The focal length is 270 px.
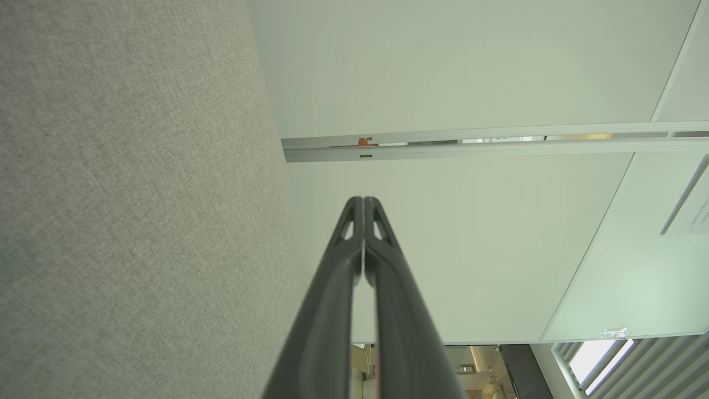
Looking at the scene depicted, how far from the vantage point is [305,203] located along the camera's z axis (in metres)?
0.850

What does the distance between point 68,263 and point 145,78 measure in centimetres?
11.7

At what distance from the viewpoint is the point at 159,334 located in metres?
0.174

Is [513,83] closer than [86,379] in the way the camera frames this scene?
No

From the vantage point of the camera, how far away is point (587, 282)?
35.82 inches

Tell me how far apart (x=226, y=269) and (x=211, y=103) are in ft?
0.502

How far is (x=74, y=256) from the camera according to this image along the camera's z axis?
0.413 feet

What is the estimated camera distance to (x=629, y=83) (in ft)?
1.886

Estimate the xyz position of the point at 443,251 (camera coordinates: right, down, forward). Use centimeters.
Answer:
(29.4, 20.5, 89.5)

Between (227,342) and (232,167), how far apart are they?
6.56 inches

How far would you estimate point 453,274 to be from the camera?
94.7 cm

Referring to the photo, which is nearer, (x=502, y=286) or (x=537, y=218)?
(x=537, y=218)

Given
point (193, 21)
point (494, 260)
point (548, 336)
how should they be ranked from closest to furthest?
point (193, 21) → point (494, 260) → point (548, 336)

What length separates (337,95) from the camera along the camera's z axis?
0.667 metres

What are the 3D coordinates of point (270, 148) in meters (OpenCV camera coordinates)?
(-0.115, -0.057, 0.365)

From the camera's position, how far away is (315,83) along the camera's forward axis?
2.147 feet

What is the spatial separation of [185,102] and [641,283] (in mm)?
1396

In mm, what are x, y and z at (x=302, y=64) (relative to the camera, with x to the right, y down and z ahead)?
(-126, -300, 633)

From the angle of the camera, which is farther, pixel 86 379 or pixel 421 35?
pixel 421 35

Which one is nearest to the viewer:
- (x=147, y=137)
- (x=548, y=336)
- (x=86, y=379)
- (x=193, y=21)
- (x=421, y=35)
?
(x=86, y=379)

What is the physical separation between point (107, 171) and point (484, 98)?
69.0 centimetres

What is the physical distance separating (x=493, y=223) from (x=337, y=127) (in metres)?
0.550

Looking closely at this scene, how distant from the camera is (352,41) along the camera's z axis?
59.9 cm
